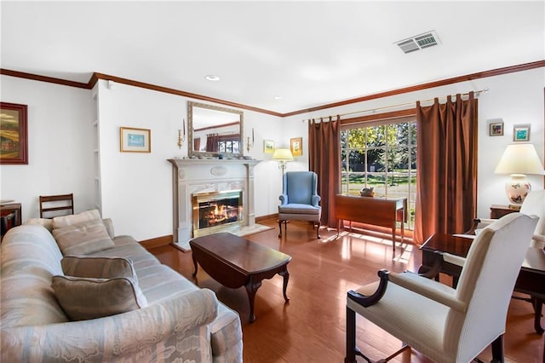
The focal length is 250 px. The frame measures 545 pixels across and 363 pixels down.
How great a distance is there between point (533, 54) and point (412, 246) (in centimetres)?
261

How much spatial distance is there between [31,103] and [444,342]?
180 inches

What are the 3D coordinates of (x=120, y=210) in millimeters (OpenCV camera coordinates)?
(-2062, 387, 3365)

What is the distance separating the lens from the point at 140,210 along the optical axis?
11.6ft

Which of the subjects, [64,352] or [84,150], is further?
[84,150]

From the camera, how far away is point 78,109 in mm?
3434

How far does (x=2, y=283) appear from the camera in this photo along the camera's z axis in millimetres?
1019

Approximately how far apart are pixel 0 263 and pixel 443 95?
465cm

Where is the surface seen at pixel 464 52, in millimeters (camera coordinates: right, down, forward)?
(2003, -1346, 2588)

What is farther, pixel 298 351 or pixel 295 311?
pixel 295 311

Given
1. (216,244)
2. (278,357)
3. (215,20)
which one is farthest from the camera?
(216,244)

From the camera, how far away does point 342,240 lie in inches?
154

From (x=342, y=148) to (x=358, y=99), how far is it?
0.94m

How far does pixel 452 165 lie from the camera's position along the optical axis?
11.0 ft

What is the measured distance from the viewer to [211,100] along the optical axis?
14.0ft

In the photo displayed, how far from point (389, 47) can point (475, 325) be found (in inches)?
95.2

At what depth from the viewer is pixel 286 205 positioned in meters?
4.33

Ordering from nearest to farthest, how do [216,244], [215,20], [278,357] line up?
[278,357]
[215,20]
[216,244]

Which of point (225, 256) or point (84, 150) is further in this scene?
point (84, 150)

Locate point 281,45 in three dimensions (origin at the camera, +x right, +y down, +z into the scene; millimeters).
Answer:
(87, -1324, 2418)

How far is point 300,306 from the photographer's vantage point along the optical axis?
2.13m

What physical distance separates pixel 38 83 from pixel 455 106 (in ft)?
17.7

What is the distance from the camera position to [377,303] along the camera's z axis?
1.35 meters
